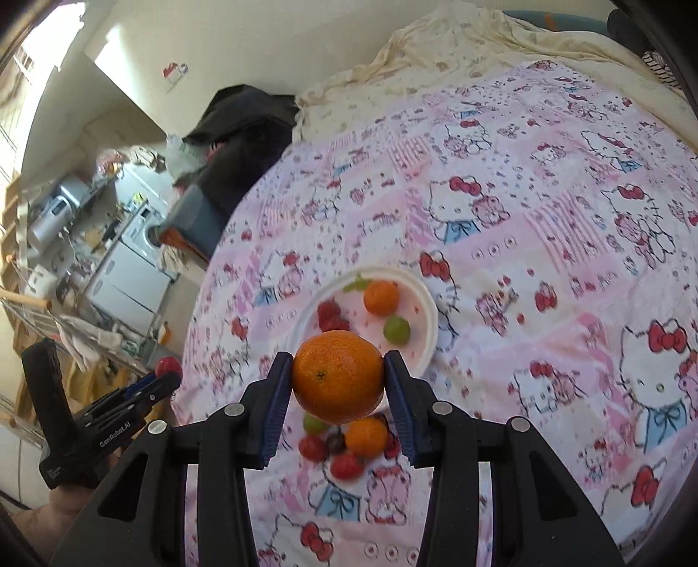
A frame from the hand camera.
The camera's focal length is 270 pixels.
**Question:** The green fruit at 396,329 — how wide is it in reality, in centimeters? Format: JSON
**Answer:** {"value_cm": 3.2}

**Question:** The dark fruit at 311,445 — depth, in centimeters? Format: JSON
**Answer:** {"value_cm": 25.9}

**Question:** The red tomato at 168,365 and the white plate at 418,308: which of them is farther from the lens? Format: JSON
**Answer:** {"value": "white plate"}

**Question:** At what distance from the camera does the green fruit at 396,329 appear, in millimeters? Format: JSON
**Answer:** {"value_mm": 290}

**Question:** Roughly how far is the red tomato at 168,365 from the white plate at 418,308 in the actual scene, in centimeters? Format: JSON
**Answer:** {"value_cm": 28.0}

